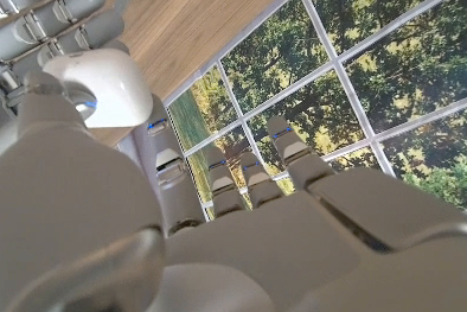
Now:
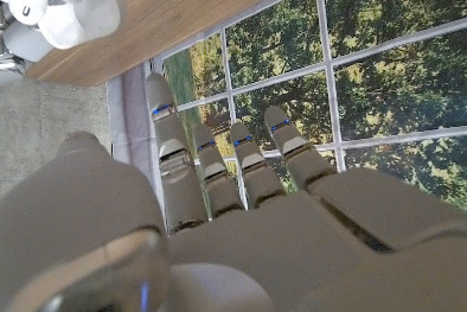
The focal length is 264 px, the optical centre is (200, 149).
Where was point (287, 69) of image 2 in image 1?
[294, 79]
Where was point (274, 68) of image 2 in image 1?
[280, 82]
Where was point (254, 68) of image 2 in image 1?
[260, 88]
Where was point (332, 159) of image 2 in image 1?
[369, 155]
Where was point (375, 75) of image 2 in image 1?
[389, 58]
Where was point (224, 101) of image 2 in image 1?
[238, 128]
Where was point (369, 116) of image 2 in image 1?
[396, 101]
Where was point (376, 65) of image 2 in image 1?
[387, 48]
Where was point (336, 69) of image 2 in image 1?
[345, 64]
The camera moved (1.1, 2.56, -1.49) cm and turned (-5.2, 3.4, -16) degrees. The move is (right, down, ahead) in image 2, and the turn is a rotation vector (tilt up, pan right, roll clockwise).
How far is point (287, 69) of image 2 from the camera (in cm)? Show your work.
Same point in image 1: (294, 79)
Lens distortion: small, but non-square pixels can throw off triangulation
Estimated depth ≈ 48.4 cm
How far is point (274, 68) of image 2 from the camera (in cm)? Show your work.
Same point in image 1: (280, 82)
Lens distortion: small, but non-square pixels can throw off triangulation
Estimated depth ≈ 50.0 cm
